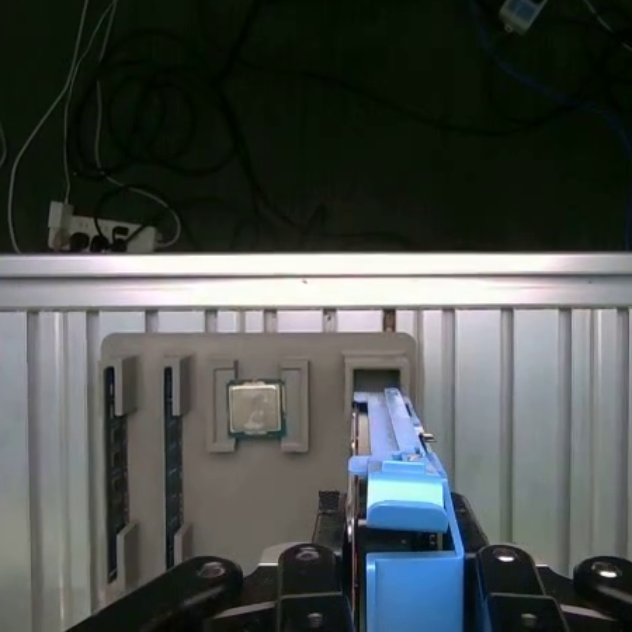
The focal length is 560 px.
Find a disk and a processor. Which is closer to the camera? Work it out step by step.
Disk: at (407, 513), depth ≈ 12.6 cm
Processor: at (254, 409), depth ≈ 35.4 cm
Compare the depths: 12.6 < 35.4
Closer to the camera: disk
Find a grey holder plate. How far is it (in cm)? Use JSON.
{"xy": [194, 518], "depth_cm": 36.6}
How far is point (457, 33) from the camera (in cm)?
120.3
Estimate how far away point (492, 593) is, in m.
0.100
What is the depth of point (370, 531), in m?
0.129
